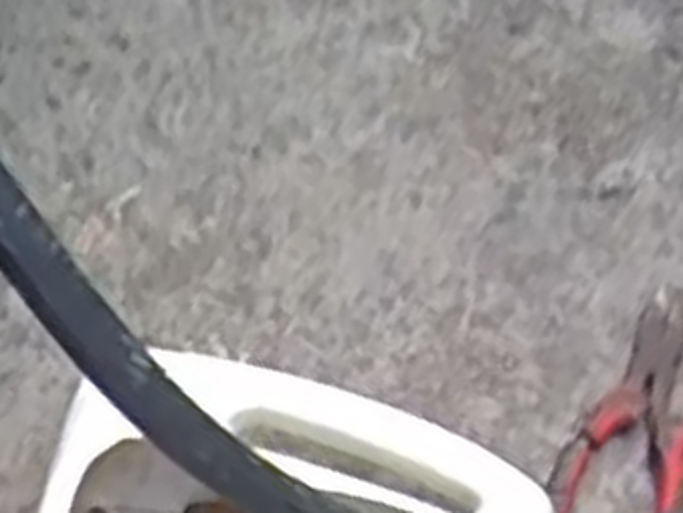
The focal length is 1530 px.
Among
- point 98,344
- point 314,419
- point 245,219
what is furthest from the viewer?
point 245,219

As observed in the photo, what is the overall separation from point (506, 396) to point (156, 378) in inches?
12.01

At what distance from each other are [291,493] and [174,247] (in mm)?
290

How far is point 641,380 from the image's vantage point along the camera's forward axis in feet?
2.590

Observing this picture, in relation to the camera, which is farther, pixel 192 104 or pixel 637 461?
pixel 192 104

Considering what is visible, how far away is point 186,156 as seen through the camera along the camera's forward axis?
85.4 centimetres

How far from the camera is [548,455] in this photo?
77.6cm

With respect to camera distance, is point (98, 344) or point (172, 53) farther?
point (172, 53)

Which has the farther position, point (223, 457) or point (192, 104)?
point (192, 104)

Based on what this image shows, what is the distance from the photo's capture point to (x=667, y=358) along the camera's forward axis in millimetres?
792

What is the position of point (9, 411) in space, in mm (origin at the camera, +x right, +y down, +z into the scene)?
(-168, 78, 763)

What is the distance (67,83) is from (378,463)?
30.9 centimetres

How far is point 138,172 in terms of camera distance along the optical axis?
849 mm

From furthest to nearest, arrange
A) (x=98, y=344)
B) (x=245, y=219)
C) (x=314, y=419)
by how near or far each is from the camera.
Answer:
1. (x=245, y=219)
2. (x=314, y=419)
3. (x=98, y=344)

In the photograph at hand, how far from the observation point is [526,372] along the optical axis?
0.797m

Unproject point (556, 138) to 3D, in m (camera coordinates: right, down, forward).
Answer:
(0.121, -0.066, 0.868)

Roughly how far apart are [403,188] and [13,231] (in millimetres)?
381

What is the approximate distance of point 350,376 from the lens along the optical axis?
2.604 ft

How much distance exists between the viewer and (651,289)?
2.685 ft

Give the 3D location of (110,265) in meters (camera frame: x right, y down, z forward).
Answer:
(-0.125, 0.005, 0.820)

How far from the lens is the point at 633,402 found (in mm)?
784

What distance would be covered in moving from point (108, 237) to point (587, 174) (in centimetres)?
26.7

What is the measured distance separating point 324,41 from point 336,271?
0.151m
